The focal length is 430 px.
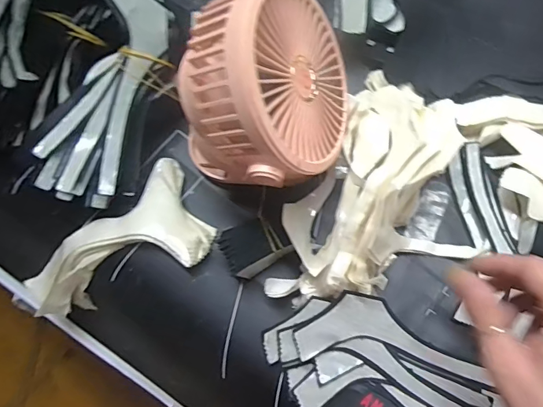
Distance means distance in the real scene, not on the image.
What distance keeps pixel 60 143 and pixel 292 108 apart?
211 millimetres

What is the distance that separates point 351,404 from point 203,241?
7.29 inches

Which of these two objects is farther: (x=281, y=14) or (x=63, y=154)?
(x=63, y=154)

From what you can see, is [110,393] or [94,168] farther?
[110,393]

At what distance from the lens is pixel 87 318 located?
449 mm

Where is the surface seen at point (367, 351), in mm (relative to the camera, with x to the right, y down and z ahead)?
(79, 120, 335)

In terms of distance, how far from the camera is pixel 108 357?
47.1 cm

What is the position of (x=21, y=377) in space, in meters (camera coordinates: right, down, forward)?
(-0.600, 0.431, 1.154)

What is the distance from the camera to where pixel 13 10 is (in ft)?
1.261

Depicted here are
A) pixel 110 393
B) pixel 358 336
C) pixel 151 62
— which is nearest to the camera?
pixel 358 336

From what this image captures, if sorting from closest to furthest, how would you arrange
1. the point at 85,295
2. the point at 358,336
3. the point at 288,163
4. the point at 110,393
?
the point at 288,163 < the point at 358,336 < the point at 85,295 < the point at 110,393

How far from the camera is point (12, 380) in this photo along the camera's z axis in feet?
3.777

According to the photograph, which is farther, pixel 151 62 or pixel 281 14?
pixel 151 62

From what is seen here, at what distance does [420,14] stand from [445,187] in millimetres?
163

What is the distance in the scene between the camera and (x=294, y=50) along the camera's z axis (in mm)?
293

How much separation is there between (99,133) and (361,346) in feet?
0.917

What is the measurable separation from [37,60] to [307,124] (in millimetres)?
261

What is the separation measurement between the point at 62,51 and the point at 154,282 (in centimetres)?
22.6

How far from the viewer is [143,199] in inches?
16.03

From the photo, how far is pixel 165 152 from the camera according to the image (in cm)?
43.1

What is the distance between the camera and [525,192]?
0.334m

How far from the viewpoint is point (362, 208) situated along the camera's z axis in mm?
318

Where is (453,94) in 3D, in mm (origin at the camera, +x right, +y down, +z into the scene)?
(171, -101, 385)
